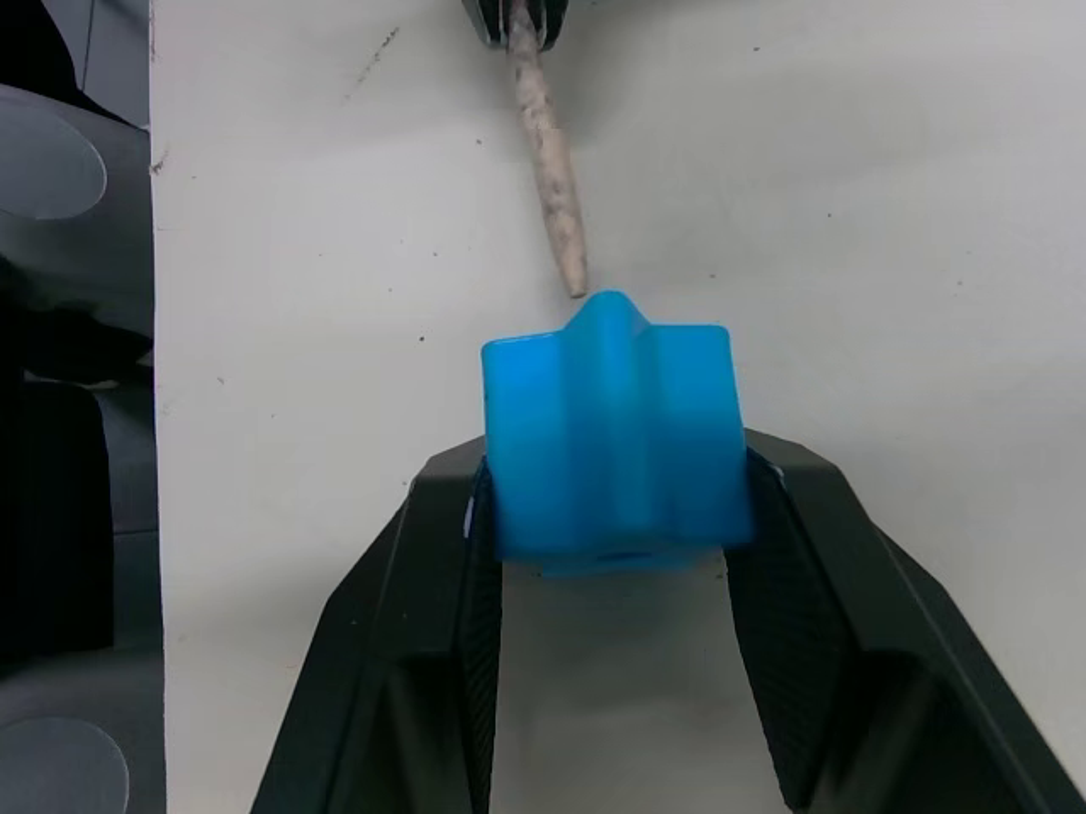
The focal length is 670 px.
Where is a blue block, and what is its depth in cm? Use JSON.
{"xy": [616, 448], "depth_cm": 7.3}
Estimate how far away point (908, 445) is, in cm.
9.8
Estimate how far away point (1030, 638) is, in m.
0.089
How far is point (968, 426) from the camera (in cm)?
9.9
